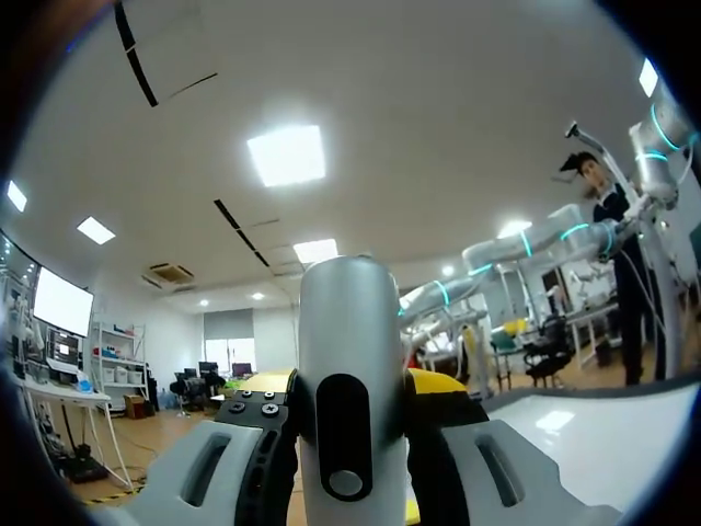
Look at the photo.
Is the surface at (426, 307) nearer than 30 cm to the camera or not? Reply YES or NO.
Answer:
NO
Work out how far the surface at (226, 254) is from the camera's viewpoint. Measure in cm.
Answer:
304.9 cm
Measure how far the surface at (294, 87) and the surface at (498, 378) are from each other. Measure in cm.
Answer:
335.2 cm
